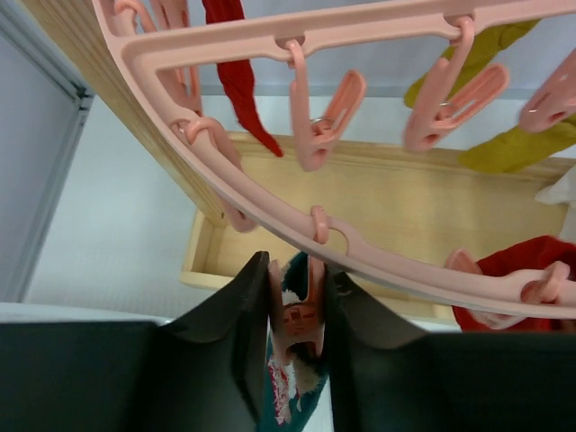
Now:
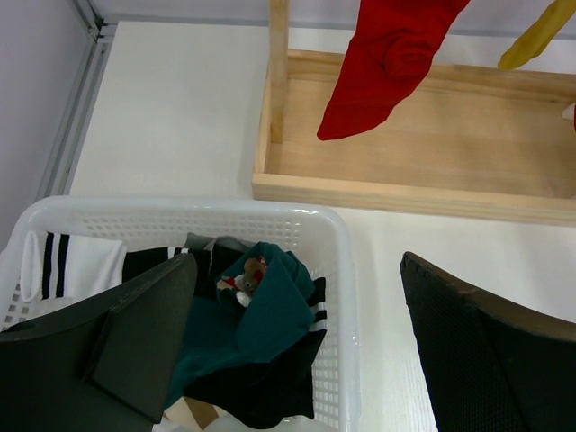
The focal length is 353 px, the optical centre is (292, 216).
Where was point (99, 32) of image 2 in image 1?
[81, 103]
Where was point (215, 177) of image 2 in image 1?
[159, 262]
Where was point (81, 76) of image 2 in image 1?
[61, 149]
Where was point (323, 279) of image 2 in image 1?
hidden
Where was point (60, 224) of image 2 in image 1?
out of view
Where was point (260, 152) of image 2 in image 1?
[190, 248]
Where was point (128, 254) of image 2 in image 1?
hidden
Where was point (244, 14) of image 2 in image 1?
[209, 82]
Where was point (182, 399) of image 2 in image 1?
out of view
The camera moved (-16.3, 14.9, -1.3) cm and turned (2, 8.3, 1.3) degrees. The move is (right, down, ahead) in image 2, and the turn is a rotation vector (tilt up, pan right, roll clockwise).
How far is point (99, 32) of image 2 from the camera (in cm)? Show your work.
In image 1: (81, 103)
Lens distortion: small
Corrected for the turn = (81, 103) rotated by (-2, -8.3, -1.3) degrees = (5, 111)
Disparity in x = 5 - 99 = -94 px
Pixels from centre = 5 - 292 = -287 px
Depth = (focal length · move right - pixels from centre · move ahead) / disparity = (353 · (-16.3) - (-287) · (-1.3)) / (-94) = (-5753.9 - 373.1) / (-94) = -6127 / (-94) = 65.2 cm
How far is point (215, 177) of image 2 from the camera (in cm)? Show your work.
In image 1: (159, 262)
Lens distortion: small
Corrected for the turn = (159, 262) rotated by (-2, -8.3, -1.3) degrees = (97, 282)
Disparity in x = 97 - 215 = -118 px
Pixels from centre = 97 - 292 = -195 px
Depth = (focal length · move right - pixels from centre · move ahead) / disparity = (353 · (-16.3) - (-195) · (-1.3)) / (-118) = (-5753.9 - 253.5) / (-118) = -6007.4 / (-118) = 50.9 cm
